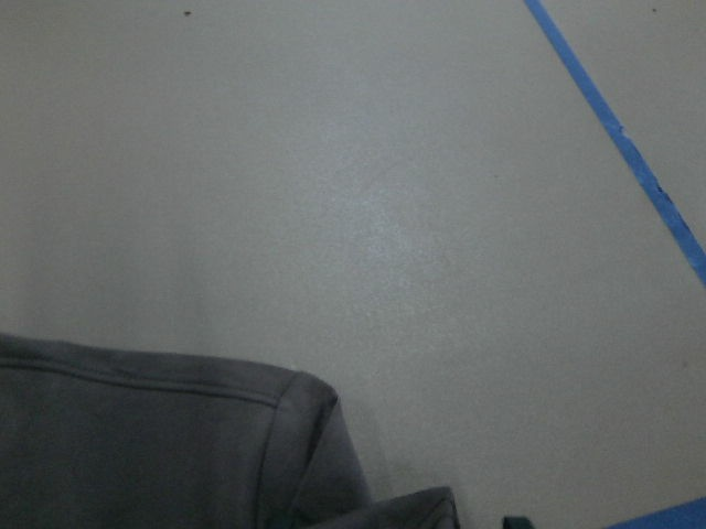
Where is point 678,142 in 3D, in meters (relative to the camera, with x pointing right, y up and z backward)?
(0.177, 0.066, -0.277)

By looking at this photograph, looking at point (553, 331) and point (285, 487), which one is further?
point (553, 331)

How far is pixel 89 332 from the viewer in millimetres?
214

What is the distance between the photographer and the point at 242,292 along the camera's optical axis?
0.737ft

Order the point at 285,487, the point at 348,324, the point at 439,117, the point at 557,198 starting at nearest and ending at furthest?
the point at 285,487 → the point at 348,324 → the point at 557,198 → the point at 439,117

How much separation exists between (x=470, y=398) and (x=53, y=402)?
6.46 inches

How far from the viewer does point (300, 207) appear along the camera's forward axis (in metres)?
0.247

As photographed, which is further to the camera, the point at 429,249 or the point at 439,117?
the point at 439,117

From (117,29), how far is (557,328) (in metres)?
0.299

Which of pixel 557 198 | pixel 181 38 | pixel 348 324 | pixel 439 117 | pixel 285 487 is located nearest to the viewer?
pixel 285 487

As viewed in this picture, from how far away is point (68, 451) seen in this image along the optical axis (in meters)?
0.190

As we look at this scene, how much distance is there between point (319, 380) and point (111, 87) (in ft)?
0.666

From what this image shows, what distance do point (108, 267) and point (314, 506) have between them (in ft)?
0.448

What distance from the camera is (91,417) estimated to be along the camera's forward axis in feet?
0.643

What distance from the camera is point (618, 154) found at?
10.68 inches

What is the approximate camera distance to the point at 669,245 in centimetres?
24.4

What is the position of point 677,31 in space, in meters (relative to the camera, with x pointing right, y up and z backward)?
(0.206, 0.148, -0.323)

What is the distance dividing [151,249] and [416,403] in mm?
136

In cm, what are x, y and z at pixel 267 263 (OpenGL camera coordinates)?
(-4.0, 0.0, -23.2)

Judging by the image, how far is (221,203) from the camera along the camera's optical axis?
247 mm

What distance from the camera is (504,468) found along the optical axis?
193 mm

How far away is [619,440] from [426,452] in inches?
3.01

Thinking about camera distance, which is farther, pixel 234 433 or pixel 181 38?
pixel 181 38
